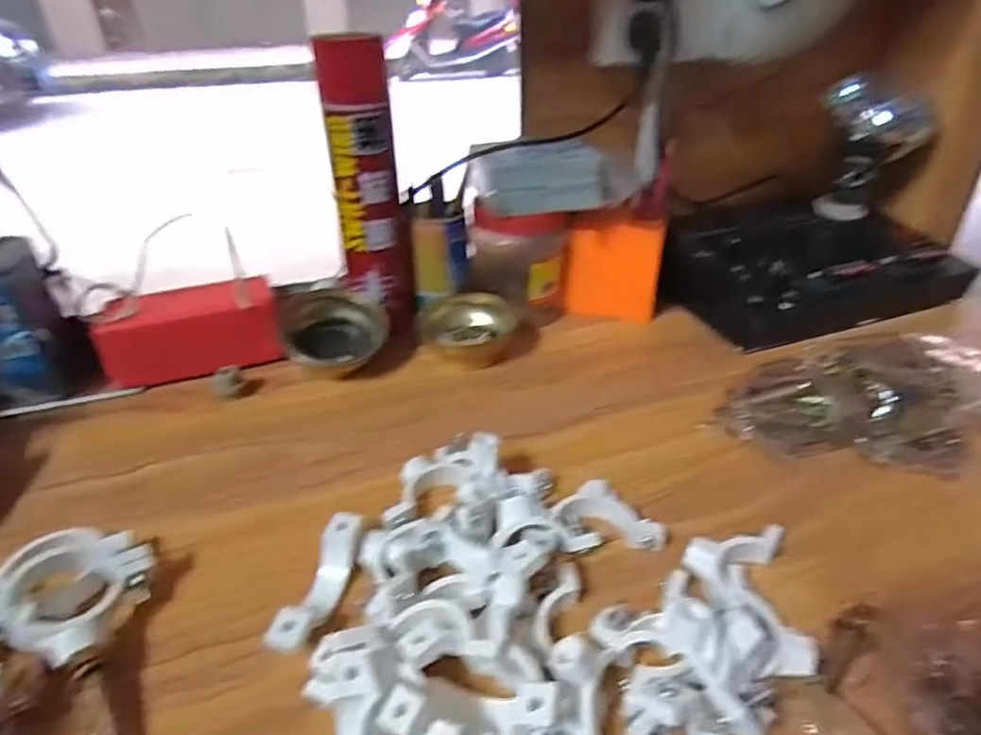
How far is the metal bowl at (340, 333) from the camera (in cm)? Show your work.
Endpoints: (280, 331), (389, 331)
True size ≈ 10.6 cm
Apparent size = 389 - 280 = 109 px
Focal length ≈ 600 px
Distance = focal length · true size / apparent size = 600 · 10.6 / 109 = 58.3 cm
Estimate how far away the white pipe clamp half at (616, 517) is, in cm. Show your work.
Endpoints: (552, 507), (666, 542)
True size ≈ 8.0 cm
Apparent size = √((666 - 552)² + (542 - 507)²) = 119 px
Distance = focal length · true size / apparent size = 600 · 8.0 / 119 = 40.3 cm
